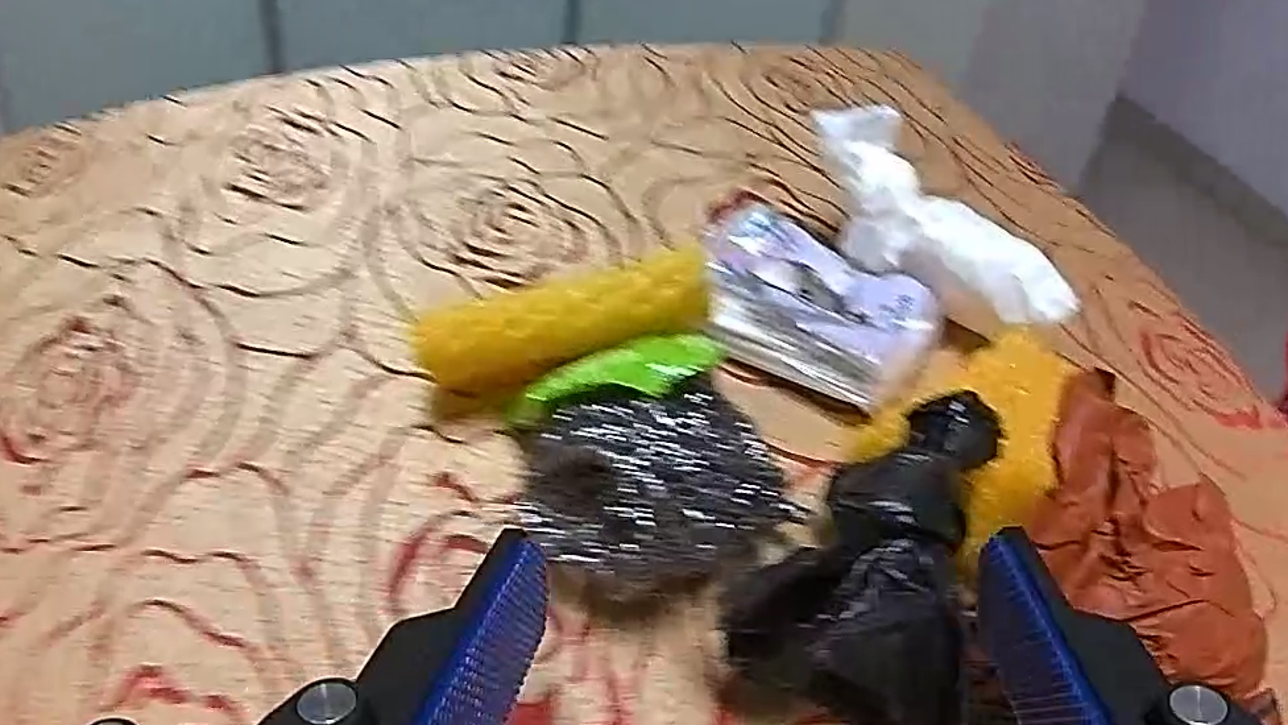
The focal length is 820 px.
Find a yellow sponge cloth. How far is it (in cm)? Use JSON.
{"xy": [481, 344], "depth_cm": 18.8}
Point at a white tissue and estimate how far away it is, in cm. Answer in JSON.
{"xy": [943, 244], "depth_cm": 24.7}
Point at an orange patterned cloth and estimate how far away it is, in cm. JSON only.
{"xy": [86, 427], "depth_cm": 18.2}
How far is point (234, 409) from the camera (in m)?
0.20
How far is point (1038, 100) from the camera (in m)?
1.00
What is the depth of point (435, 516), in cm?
19.0
